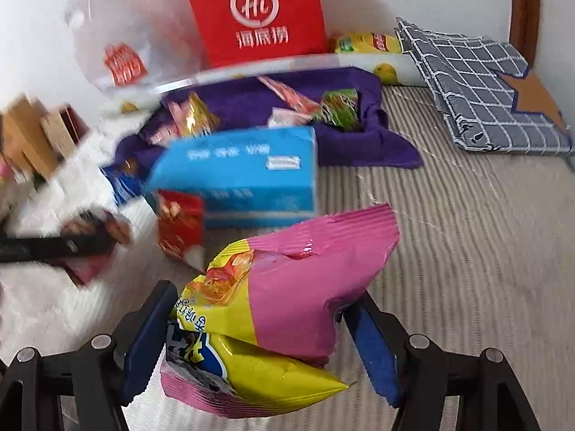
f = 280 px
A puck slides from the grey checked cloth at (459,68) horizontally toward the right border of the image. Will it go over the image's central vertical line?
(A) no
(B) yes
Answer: A
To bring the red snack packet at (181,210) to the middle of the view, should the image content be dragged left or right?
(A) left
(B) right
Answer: B
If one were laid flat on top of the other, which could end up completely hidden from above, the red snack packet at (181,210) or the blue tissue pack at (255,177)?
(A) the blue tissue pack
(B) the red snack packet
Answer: B
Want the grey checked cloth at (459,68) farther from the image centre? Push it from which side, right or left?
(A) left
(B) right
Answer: A
